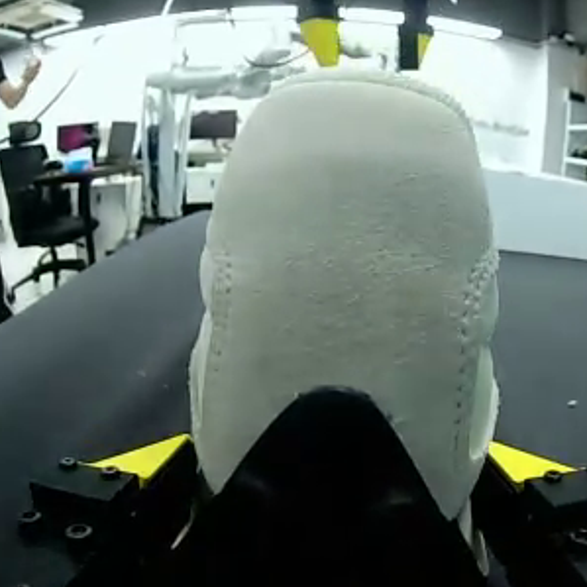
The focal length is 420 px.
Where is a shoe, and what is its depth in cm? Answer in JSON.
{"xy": [344, 269], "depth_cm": 7.5}
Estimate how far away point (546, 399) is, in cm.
18.5
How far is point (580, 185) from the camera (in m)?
0.443
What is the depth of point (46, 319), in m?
0.235
